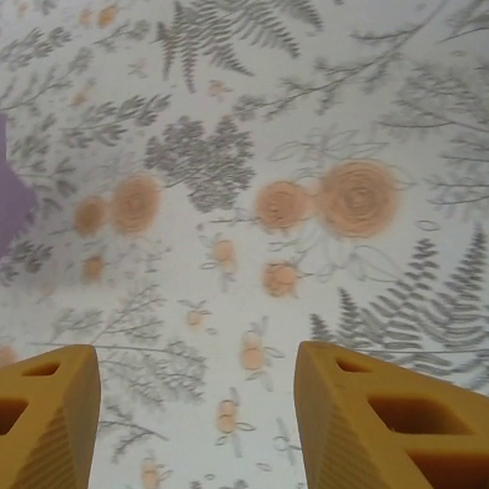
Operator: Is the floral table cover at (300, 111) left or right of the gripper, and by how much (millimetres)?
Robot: right: 58 mm
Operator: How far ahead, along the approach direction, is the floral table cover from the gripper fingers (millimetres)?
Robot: approx. 197 mm
